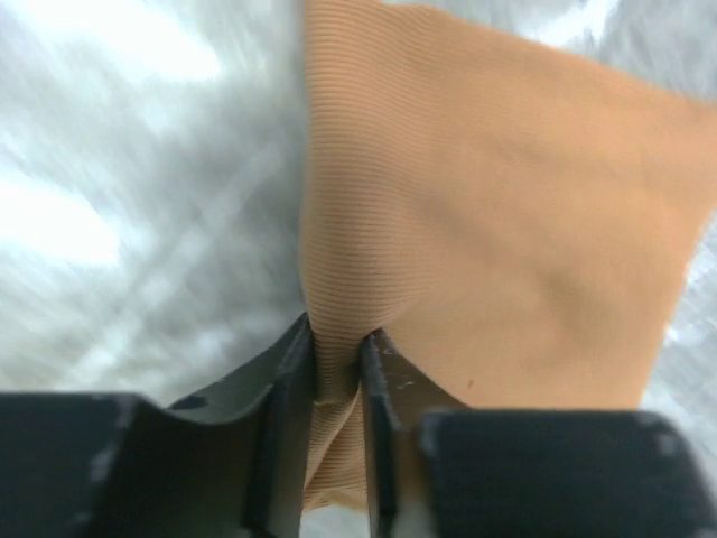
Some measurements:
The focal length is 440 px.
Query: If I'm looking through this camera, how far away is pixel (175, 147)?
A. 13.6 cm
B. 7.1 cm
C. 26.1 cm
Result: A
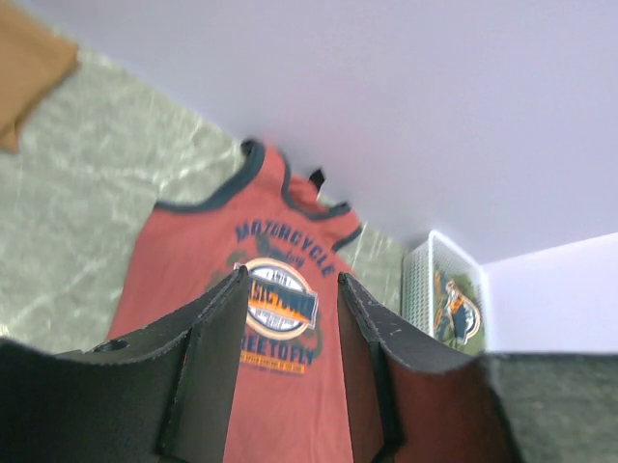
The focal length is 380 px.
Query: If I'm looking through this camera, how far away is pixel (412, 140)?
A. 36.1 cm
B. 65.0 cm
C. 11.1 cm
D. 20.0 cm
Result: B
